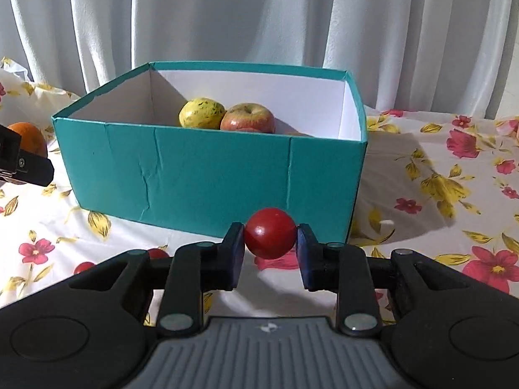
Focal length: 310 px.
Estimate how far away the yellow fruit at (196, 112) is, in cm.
41.6
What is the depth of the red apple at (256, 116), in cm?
37.2
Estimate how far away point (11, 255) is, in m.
0.224
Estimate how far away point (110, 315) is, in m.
0.054
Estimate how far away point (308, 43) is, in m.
0.514
